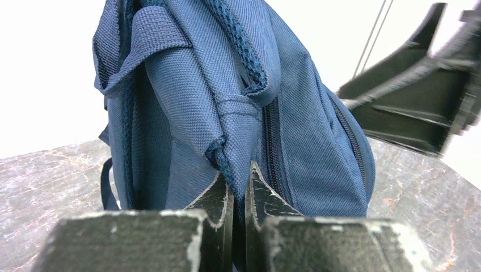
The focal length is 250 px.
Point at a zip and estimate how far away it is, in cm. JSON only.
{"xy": [354, 144], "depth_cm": 14.9}
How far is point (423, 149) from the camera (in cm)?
17.6
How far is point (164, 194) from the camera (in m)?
0.152
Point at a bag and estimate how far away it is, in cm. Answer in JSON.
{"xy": [221, 102], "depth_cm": 10.1}
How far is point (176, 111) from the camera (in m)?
0.105
